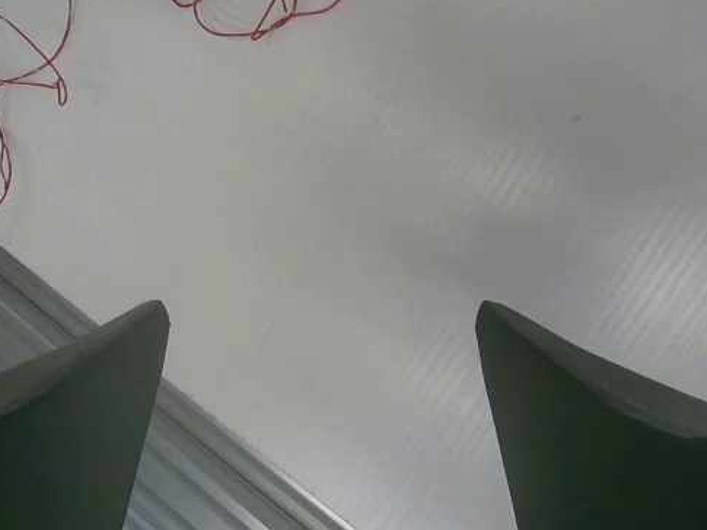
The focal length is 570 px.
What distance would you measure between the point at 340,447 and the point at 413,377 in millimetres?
64

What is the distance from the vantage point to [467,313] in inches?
11.85

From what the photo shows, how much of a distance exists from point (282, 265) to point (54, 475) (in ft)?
0.818

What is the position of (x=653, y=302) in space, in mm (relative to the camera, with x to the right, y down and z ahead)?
(139, 17, 271)

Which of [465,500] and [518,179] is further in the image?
[465,500]

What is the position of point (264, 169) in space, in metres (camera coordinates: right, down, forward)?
(-0.052, -0.056, 0.331)

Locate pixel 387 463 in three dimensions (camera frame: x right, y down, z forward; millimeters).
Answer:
(19, 113, 326)

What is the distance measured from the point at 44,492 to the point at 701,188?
0.276 m

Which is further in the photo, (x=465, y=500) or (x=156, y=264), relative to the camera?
(x=156, y=264)

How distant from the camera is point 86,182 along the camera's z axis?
379 millimetres

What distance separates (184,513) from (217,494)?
0.109 ft

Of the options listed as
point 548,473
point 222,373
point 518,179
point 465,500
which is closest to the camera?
point 548,473

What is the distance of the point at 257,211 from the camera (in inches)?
13.22

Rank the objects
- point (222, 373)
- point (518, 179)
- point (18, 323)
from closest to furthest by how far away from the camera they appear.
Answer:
point (518, 179) < point (222, 373) < point (18, 323)

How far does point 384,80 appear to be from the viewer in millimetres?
301

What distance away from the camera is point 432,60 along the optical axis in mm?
292

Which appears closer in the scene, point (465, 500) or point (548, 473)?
point (548, 473)

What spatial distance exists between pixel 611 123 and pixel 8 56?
397 mm

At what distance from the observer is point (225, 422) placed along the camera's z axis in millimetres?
362

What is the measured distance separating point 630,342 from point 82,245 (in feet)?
1.124

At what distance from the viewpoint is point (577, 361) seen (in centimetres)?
10.6

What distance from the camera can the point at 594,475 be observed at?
0.089 metres

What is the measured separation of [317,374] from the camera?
0.335 metres
